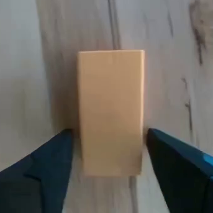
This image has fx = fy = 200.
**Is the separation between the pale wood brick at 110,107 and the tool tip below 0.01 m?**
No.

